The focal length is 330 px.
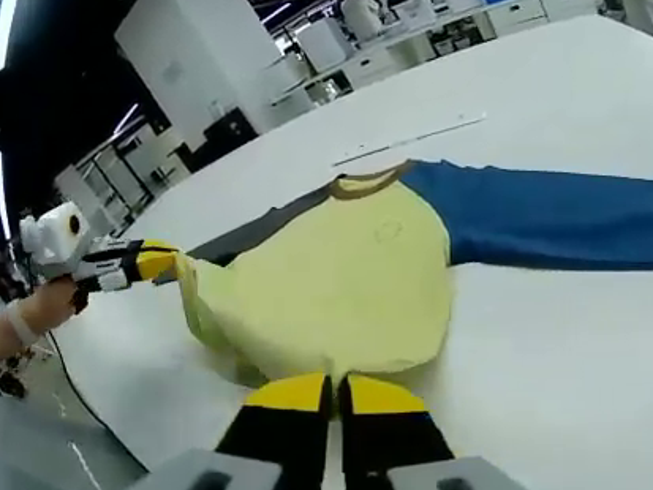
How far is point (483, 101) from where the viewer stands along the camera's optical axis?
1.601 ft

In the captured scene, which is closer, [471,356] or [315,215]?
[471,356]

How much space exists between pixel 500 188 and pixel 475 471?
0.306 meters

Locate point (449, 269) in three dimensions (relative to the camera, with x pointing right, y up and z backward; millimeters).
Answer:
(106, -22, -273)

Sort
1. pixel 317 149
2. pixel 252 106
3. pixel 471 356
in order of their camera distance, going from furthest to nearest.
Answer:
pixel 252 106 → pixel 317 149 → pixel 471 356

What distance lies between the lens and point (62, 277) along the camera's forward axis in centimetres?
29.9

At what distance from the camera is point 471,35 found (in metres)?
3.663

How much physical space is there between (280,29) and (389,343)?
20.996ft

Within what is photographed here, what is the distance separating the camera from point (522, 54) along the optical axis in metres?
0.567

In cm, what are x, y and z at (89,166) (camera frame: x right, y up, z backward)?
(-438.3, 133.9, -489.0)

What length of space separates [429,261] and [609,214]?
0.164 m

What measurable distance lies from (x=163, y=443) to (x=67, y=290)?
205 millimetres

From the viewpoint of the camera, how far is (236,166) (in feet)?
3.614

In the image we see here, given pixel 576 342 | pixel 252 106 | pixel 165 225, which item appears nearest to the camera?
pixel 576 342

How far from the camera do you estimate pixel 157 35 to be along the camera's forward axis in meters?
2.480

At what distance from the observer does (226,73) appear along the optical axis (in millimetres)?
2574

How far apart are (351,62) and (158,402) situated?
2.409 m

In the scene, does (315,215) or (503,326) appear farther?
(315,215)

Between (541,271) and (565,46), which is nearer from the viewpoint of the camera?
(541,271)

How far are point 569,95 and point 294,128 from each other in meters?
0.876

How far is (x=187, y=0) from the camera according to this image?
7.502ft

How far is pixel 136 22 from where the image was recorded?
2.429 meters

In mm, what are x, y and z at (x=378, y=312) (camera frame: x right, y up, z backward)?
(39, -51, -248)
